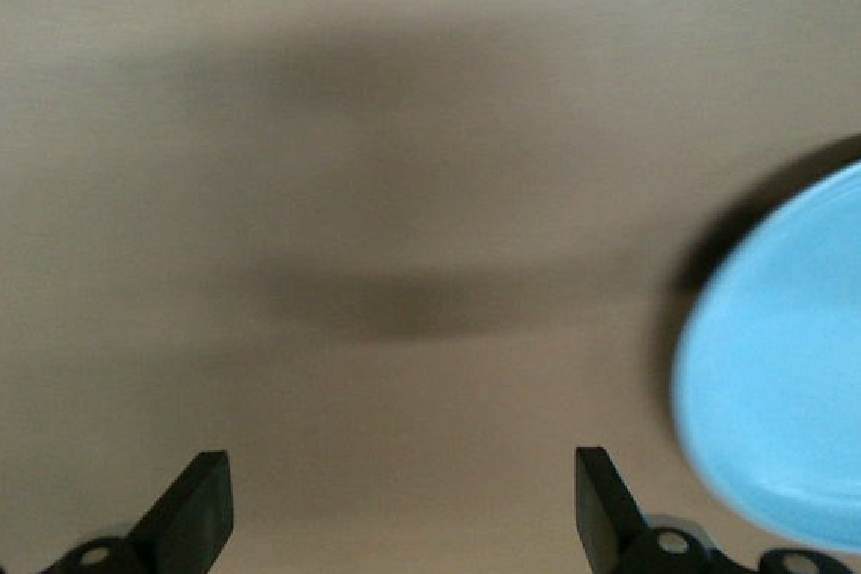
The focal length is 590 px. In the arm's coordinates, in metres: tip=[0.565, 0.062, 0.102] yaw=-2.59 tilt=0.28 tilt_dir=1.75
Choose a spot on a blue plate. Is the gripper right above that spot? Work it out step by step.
Blue plate: at (796, 385)
Spot straight below the gripper: (441, 290)
Gap right in the picture ≈ 0.159 m
Gap up in the picture ≈ -0.039 m
Picture right, in the arm's axes = (cos(yaw), sin(yaw)) = (cos(-2.59), sin(-2.59)) = (-0.852, -0.524)
Picture up, in the arm's axes = (-sin(yaw), cos(yaw)) = (0.524, -0.852)
Move = gap right × picture right + gap up × picture up = 0.159 × (-0.852, -0.524) + (-0.039) × (0.524, -0.852) = (-0.156, -0.050) m
New position = tip + move = (0.565, 0.062) + (-0.156, -0.050) = (0.409, 0.012) m
Distance to move = √((-0.156)² + (-0.050)²) = 0.164 m
Lined up (within 0.02 m)? 0.164 ≥ 0.02, so no
